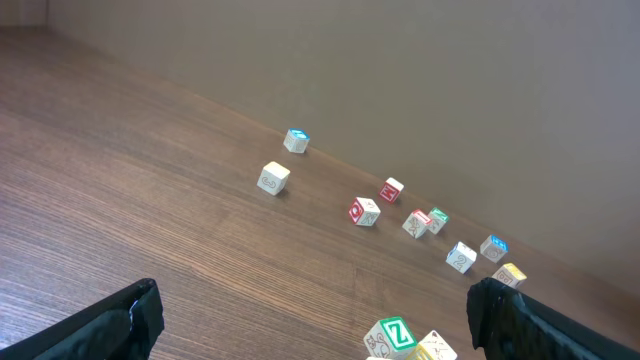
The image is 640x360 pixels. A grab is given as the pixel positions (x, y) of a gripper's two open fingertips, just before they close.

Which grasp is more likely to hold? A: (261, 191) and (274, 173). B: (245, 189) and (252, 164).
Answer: A

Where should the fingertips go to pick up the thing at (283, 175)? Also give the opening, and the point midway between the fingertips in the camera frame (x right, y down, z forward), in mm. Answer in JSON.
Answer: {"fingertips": [[256, 174], [287, 193]], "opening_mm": 52, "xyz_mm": [-67, 4, 451]}

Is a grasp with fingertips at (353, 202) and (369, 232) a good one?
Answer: Yes

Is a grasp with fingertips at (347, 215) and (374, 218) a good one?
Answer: Yes

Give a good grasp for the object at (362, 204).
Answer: [[337, 205], [384, 227]]

